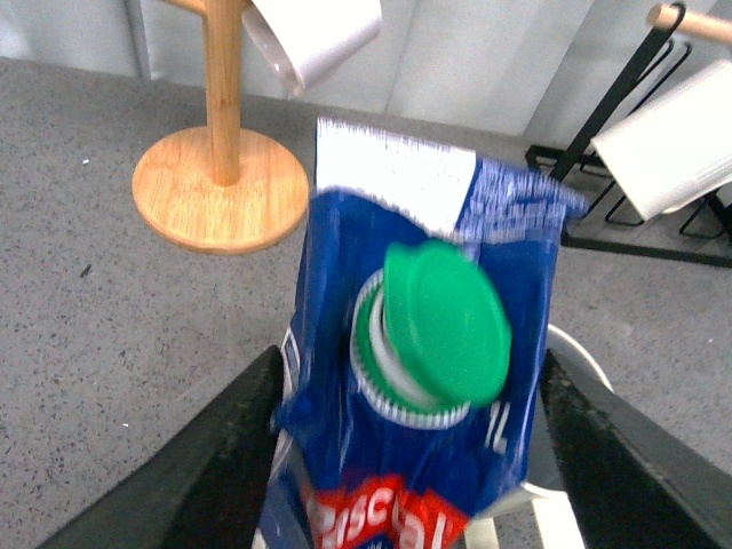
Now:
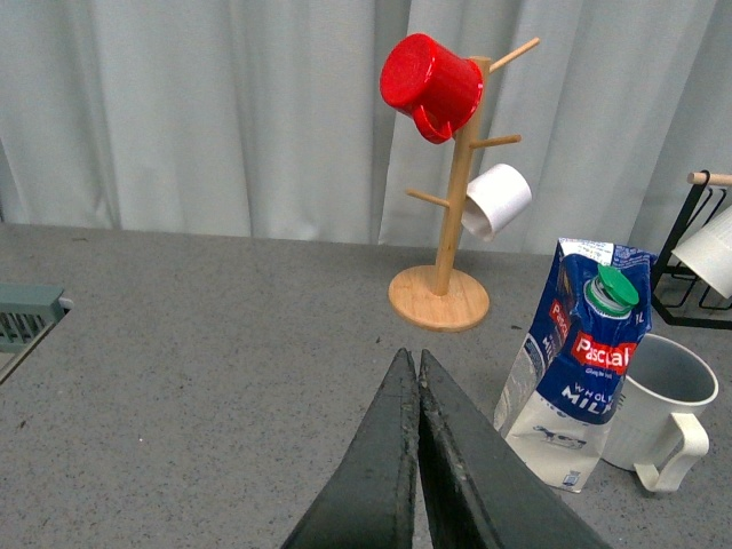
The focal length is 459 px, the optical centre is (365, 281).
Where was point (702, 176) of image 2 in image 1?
[672, 14]
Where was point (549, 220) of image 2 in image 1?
[430, 63]
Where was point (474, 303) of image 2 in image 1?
[279, 203]
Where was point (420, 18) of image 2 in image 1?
out of view
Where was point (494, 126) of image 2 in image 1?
out of view
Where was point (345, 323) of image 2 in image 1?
[30, 233]
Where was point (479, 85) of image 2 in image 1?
out of view
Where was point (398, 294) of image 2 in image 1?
[148, 180]
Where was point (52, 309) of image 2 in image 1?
out of view
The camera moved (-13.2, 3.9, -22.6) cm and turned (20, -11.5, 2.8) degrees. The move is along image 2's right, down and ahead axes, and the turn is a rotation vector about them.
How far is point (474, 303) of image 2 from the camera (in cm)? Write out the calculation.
Match in image 1: (279, 203)
Lens distortion: small
Corrected for the turn = (279, 203) rotated by (-20, 11.5, -2.8) degrees = (373, 367)
Disparity in x = 373 - 474 = -101 px
Pixels from centre = 373 - 365 = 8 px
Depth = (focal length × move right - pixels from centre × move ahead) / disparity = (459 × (-13.2) - 8 × (-22.6)) / (-101) = (-6058.8 - (-180.8)) / (-101) = -5878 / (-101) = 58.2 cm
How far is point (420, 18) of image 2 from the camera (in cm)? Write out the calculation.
Match in image 1: out of view, so can't triangulate
Depth by eye ≈ 54.5 cm
